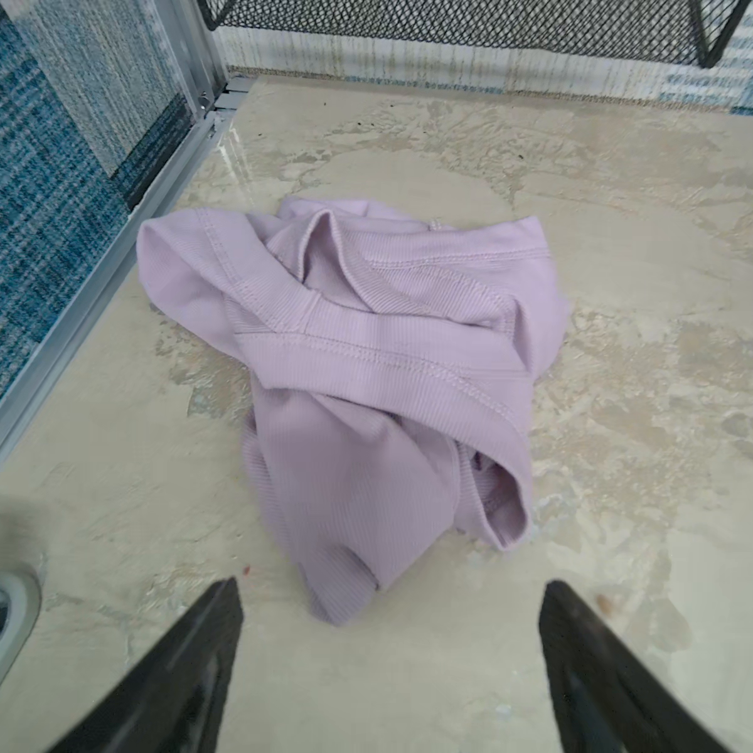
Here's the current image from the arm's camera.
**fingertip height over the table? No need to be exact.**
11 centimeters.

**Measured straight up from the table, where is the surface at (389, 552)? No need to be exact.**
3 centimeters.

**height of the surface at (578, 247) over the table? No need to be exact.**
0 centimeters.

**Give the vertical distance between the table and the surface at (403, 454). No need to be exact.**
5 centimeters.

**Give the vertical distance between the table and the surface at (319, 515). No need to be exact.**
3 centimeters.

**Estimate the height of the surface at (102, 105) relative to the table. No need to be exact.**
3 centimeters.

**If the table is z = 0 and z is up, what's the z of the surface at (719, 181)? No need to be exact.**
0 centimeters.

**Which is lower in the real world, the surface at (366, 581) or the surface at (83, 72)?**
The surface at (366, 581).

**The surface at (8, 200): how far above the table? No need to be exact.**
3 centimeters.

